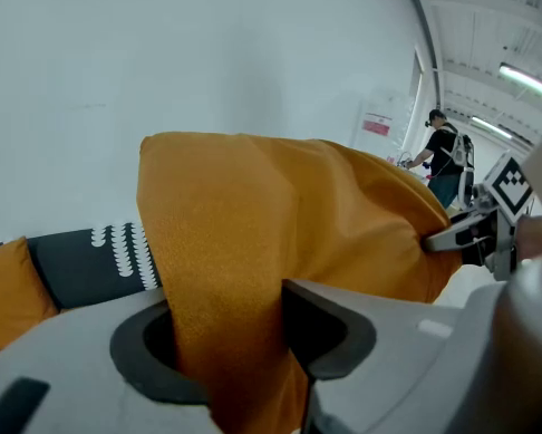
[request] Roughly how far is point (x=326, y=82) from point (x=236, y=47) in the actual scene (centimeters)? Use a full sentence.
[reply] The Euclidean distance from point (x=326, y=82) to point (x=236, y=47) measures 46.4 cm.
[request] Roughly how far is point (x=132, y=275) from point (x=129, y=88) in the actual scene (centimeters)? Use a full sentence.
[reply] The Euclidean distance from point (x=132, y=275) to point (x=129, y=88) measures 57.7 cm.
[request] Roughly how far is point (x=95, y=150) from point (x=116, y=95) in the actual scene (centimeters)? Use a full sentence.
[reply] The Euclidean distance from point (x=95, y=150) to point (x=116, y=95) measures 15.9 cm.
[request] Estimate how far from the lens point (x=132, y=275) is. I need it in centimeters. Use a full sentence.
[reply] The distance between the lens and point (x=132, y=275) is 44.5 cm.
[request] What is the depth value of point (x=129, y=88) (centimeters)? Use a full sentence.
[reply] From the viewpoint of this photo, point (x=129, y=88) is 26.2 cm away.
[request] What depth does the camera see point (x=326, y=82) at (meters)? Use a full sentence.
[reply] The range from the camera to point (x=326, y=82) is 0.635 m.
